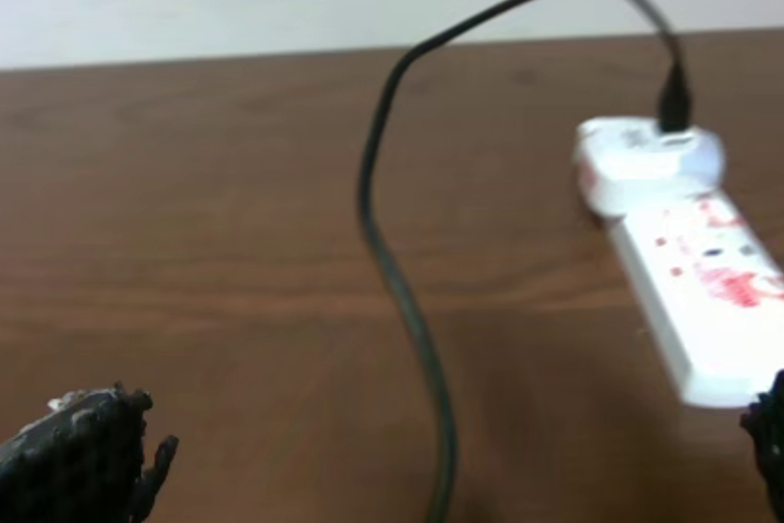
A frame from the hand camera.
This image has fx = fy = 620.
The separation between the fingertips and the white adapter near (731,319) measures 22 cm.
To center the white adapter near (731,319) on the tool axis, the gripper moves 13 cm to the right and 8 cm down.
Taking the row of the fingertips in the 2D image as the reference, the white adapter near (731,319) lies above it.
